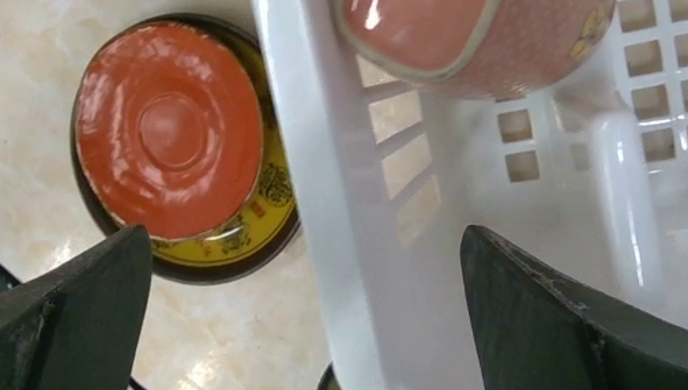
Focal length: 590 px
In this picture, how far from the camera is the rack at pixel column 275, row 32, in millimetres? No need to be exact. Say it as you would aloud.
one hundred sixty-four millimetres
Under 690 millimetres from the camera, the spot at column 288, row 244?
yes
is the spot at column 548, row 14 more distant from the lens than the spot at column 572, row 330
yes
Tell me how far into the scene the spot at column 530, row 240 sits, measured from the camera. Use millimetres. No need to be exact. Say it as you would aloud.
two hundred ninety-one millimetres
